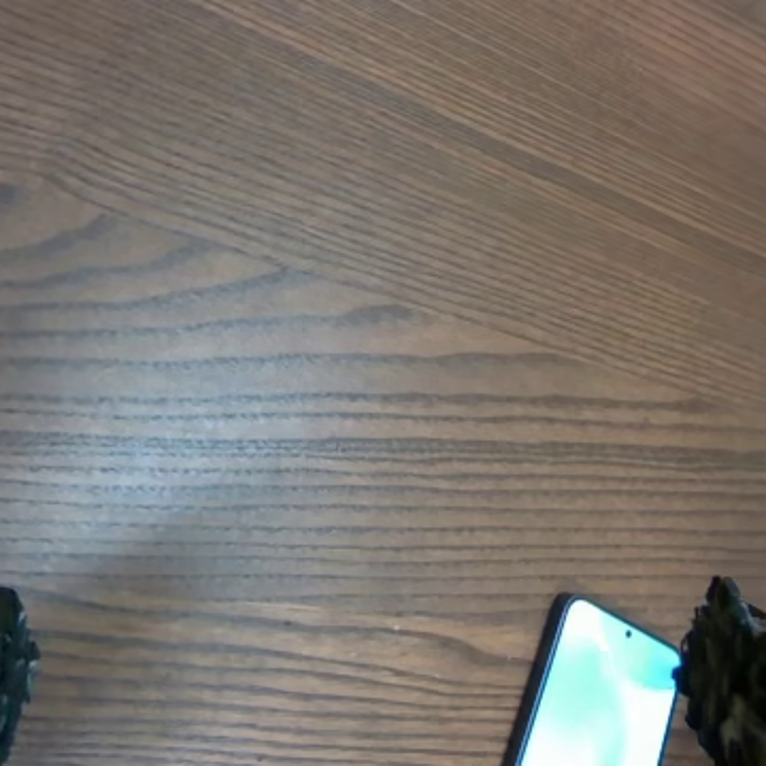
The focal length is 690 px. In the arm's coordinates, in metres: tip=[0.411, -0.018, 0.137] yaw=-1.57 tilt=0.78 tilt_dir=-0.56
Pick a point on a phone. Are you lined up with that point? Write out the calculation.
Phone: at (594, 715)
Spot straight below the gripper: (156, 560)
Error right in the image ≈ 0.179 m
Error up in the image ≈ -0.065 m
Image right, in the arm's axes = (cos(yaw), sin(yaw)) = (cos(-1.57), sin(-1.57)) = (0.001, -1.000)
Image up, in the arm's axes = (-sin(yaw), cos(yaw)) = (1.000, 0.001)
Move = error right × image right + error up × image up = 0.179 × (0.001, -1.000) + (-0.065) × (1.000, 0.001) = (-0.065, -0.179) m
Target = tip + move = (0.411, -0.018) + (-0.065, -0.179) = (0.346, -0.197) m
Distance to move = √((-0.065)² + (-0.179)²) = 0.190 m
Lined up (within 0.02 m)? 0.190 ≥ 0.02, so no
